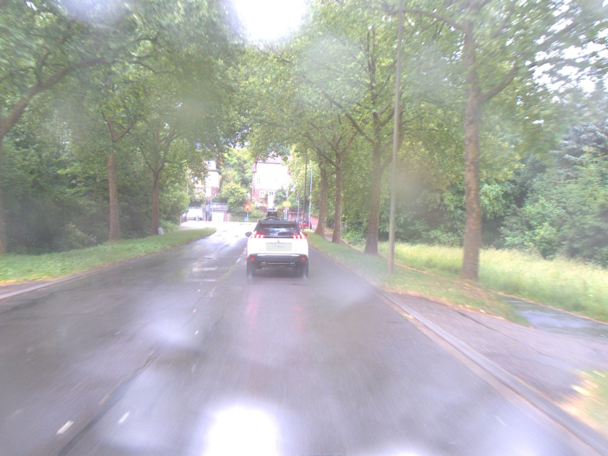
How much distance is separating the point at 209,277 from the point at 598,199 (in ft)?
99.0

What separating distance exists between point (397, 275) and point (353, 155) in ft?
99.6

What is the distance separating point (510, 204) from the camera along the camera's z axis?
62.5 m

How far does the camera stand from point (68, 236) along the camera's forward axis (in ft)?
144

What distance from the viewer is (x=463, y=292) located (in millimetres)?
14518

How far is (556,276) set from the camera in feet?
88.5

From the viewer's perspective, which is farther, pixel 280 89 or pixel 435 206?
pixel 435 206

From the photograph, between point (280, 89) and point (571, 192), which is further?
point (571, 192)

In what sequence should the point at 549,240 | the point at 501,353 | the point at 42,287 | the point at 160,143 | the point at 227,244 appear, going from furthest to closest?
the point at 160,143 > the point at 549,240 > the point at 227,244 > the point at 42,287 > the point at 501,353

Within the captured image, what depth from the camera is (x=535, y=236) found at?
46.9 m

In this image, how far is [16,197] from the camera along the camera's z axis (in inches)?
1185

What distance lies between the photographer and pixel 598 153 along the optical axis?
172 feet

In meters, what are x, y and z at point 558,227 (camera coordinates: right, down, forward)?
(18.85, -0.04, 46.35)

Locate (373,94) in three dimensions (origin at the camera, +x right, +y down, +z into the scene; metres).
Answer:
(3.05, -5.60, 27.58)

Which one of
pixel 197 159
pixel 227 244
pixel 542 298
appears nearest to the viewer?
pixel 227 244

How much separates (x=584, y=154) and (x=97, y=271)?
151 feet

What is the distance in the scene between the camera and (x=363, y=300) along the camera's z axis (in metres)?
12.5

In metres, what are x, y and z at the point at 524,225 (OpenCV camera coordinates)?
(19.78, -0.20, 56.03)

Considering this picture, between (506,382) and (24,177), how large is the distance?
90.3ft

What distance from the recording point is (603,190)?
3916 cm

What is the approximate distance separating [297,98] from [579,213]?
21252 millimetres

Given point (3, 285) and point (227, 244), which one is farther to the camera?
point (227, 244)

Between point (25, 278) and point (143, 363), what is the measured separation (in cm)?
978
